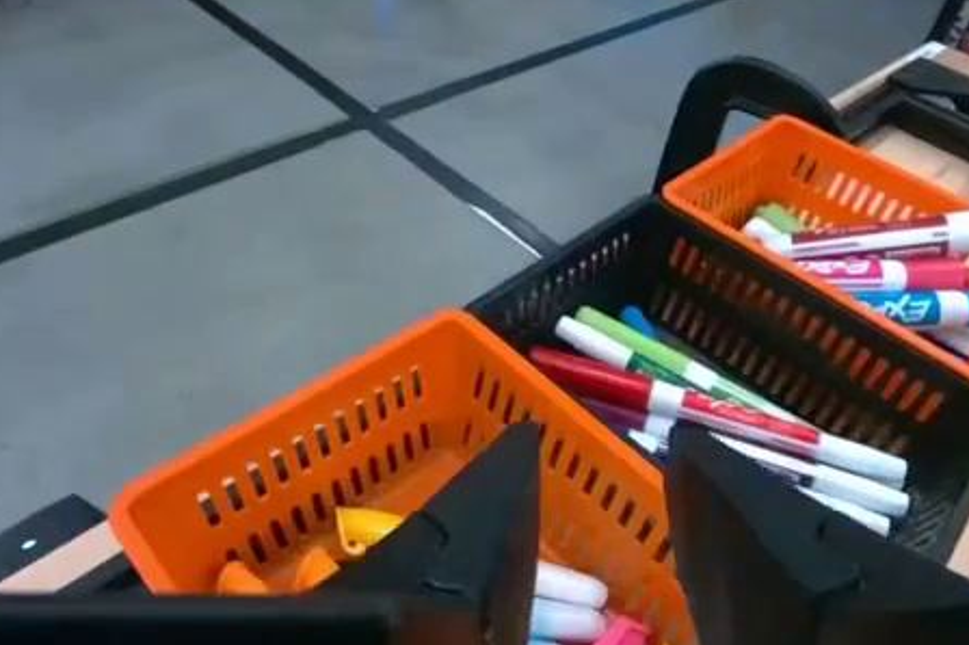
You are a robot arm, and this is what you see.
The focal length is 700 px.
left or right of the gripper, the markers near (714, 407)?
right

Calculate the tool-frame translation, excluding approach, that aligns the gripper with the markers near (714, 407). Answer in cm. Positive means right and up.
(5.0, -5.3)

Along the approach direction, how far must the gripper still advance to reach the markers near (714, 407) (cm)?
12.7

